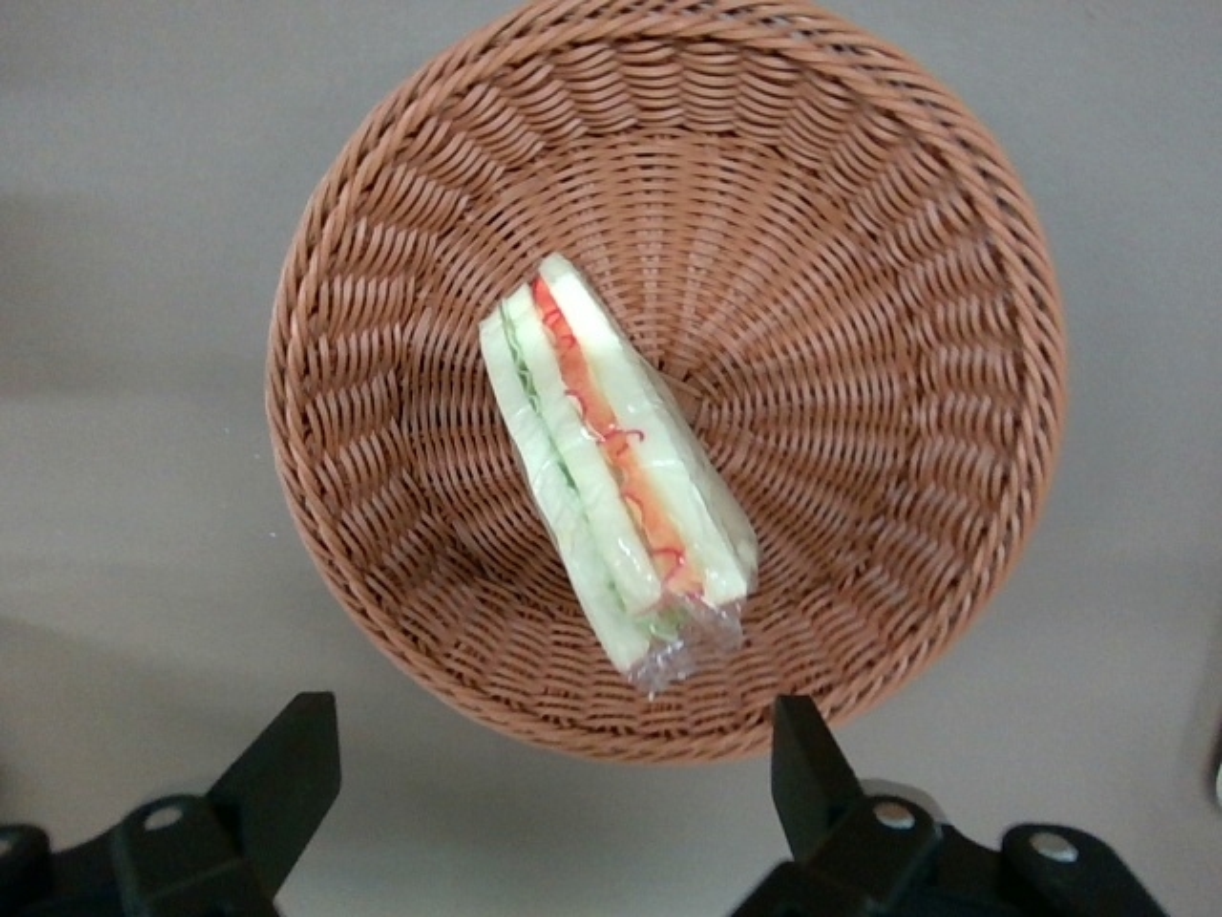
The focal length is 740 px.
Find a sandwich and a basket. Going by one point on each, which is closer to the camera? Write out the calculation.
Sandwich: at (613, 469), depth ≈ 23.1 cm
Basket: at (858, 287), depth ≈ 29.6 cm
Compare the depths: 23.1 < 29.6
Answer: sandwich
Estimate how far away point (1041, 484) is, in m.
0.272
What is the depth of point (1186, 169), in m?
0.293
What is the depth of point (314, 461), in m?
0.286
